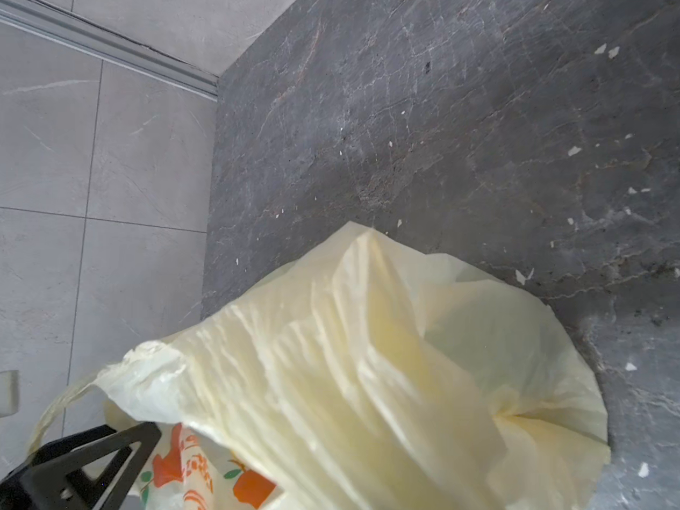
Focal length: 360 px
1. Determine whether the spot at pixel column 100, row 500 is positioned at a distance of less than 0.1 m from the camera. Answer in JSON.
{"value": false}
2. Give the depth of the spot at pixel column 564, row 263 relative to the camera. In m, please. Answer in JSON.
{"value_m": 0.20}
3. Estimate the camera's range to the spot at pixel column 605, row 277. In m, please. Answer in JSON.
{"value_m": 0.19}
